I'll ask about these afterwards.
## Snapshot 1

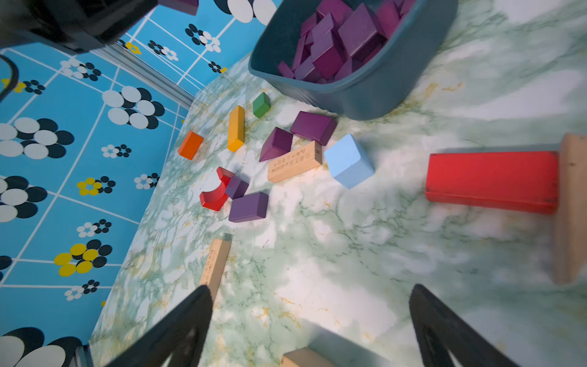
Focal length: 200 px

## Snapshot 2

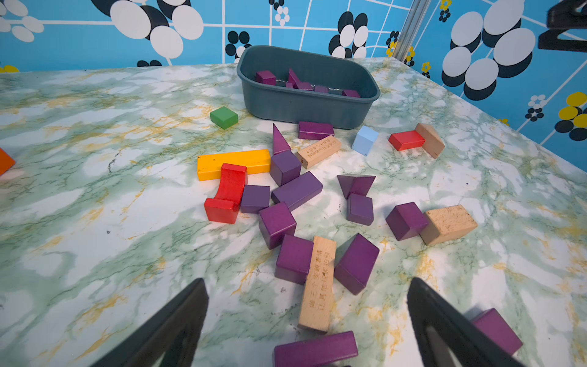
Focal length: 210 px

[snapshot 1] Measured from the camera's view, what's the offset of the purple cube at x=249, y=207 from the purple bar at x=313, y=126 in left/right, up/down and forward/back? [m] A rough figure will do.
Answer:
left by 0.08, then down by 0.09, then forward by 0.02
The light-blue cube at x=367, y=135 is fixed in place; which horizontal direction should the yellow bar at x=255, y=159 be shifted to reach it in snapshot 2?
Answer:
right
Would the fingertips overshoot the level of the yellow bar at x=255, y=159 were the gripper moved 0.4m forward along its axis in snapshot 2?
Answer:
yes
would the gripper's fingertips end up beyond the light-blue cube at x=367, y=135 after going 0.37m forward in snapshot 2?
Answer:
yes
